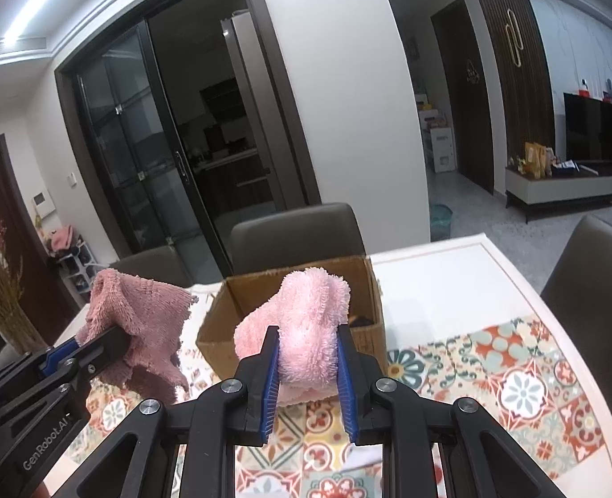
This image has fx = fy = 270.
Q1. Could you estimate how far the spot at (242, 181) is from the camera?
A1. About 3367 mm.

Q2. What is the direct line distance between the dusty-pink towel at (138, 319) and the spot at (242, 181)?
A2. About 3423 mm.

Q3. I need to know which is nearer the camera, the patterned tile runner at (512, 382) or the dusty-pink towel at (138, 319).
A3. The dusty-pink towel.

Q4. Is it the case that the light-pink fluffy cloth at (307, 310) is closer to the camera than the spot at (160, 465)?
A4. No.

Q5. Depth of the spot at (368, 364) from the viewer?
A5. About 86 mm.

Q6. Depth order question: does the spot at (118, 78) come after the spot at (145, 354) going away from the camera?
A6. Yes.

Q7. Along the viewing direction, how far away is the spot at (340, 111)?
A7. About 1210 mm.

